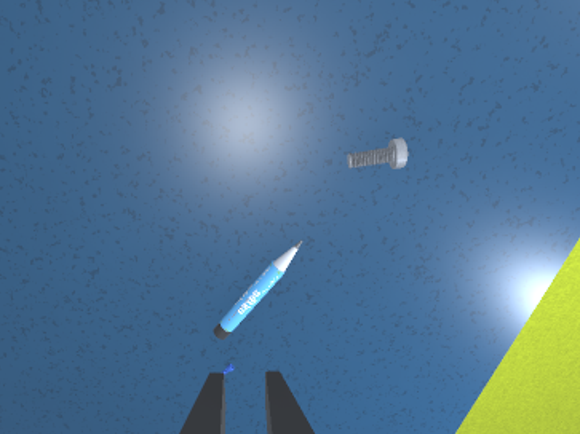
Relative to where the jaws point in the wrist view, the bolt at (377, 155) is 2.2 cm up.
Relative to where the jaws point in the wrist view, point (79, 23) is 9.7 cm up.
The marker at (254, 294) sits 20.2 cm from the gripper's fingertips.
